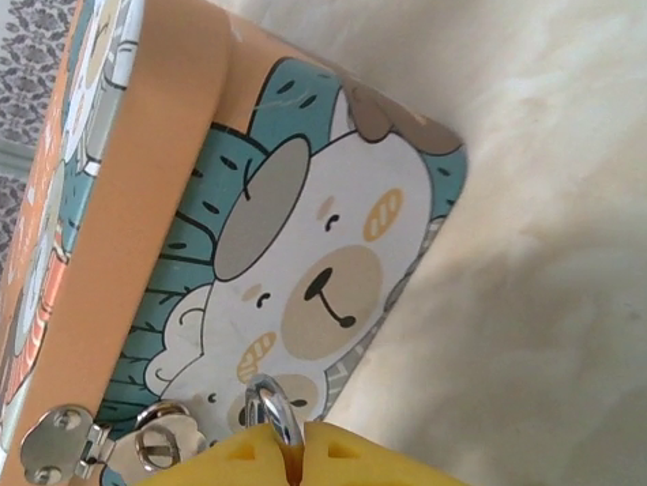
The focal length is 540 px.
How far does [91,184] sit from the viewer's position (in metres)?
0.081

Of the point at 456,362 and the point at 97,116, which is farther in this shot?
the point at 456,362

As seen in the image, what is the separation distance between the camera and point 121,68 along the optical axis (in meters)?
0.077

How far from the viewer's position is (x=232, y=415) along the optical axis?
0.121m

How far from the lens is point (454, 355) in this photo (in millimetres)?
108

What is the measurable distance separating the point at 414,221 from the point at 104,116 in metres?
0.065

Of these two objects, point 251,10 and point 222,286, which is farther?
point 251,10

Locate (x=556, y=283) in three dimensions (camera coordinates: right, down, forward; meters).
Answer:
(0.040, 0.007, 0.094)

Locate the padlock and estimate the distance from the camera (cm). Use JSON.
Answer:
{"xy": [273, 407], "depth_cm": 9.0}

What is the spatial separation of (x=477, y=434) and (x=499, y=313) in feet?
0.074

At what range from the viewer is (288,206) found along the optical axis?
10.1 cm

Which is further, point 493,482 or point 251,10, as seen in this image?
point 251,10

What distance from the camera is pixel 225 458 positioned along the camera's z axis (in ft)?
0.249

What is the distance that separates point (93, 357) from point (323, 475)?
50mm

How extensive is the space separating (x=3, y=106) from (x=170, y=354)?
29.79 inches

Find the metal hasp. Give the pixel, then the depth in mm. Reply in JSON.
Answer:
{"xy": [166, 440], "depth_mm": 115}

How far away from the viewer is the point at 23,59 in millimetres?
639

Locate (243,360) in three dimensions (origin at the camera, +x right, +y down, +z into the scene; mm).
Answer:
(-18, 25, 115)

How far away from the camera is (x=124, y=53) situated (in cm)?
7.6
